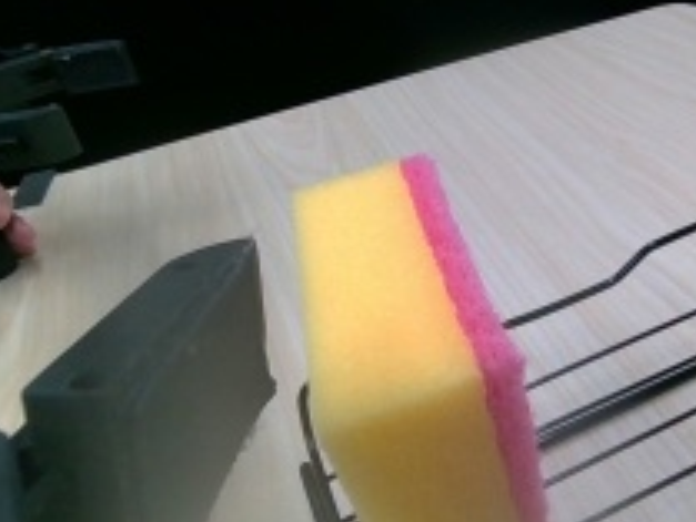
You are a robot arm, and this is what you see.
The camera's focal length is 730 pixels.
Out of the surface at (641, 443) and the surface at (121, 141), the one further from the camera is the surface at (121, 141).
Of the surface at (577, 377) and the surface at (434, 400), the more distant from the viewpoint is the surface at (577, 377).
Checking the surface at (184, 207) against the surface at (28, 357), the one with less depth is the surface at (28, 357).
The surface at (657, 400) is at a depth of 10.2 inches.
